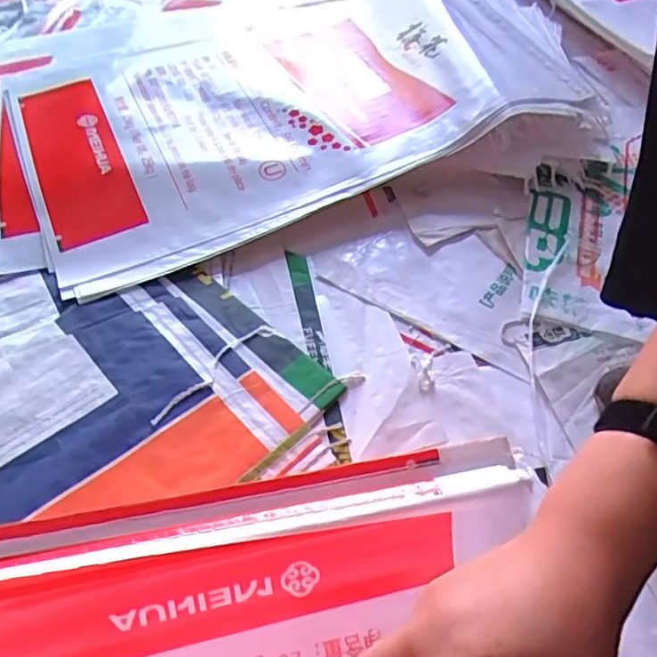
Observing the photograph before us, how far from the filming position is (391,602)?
470 millimetres

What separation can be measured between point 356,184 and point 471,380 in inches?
12.99

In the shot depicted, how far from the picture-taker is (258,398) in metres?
0.635

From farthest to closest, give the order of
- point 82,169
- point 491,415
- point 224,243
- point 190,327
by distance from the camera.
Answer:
1. point 82,169
2. point 224,243
3. point 190,327
4. point 491,415

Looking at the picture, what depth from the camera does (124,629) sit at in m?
0.432

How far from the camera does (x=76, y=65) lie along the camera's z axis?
103.2cm

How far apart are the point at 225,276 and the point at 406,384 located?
283 mm

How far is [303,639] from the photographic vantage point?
1.497 ft

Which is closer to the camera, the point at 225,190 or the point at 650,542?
the point at 650,542

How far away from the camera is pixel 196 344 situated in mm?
673

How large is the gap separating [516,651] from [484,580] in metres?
0.038

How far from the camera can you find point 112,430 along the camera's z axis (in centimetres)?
59.9

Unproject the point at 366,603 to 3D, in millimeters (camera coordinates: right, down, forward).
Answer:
(30, 216, 467)

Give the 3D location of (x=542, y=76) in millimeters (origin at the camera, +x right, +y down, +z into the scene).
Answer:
(352, -414, 930)

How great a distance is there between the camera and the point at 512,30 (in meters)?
1.061

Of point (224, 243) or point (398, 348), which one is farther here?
point (224, 243)

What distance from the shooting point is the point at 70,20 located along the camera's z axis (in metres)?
1.255

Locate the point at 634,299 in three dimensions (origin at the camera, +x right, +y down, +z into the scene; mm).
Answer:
(290, -28, 543)

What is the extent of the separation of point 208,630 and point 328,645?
92 millimetres

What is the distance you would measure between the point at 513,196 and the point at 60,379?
64.5 cm

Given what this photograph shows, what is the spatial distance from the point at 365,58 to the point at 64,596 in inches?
36.42

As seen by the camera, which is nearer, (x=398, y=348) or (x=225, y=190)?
(x=398, y=348)

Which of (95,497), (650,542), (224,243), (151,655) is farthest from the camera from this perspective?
(224,243)
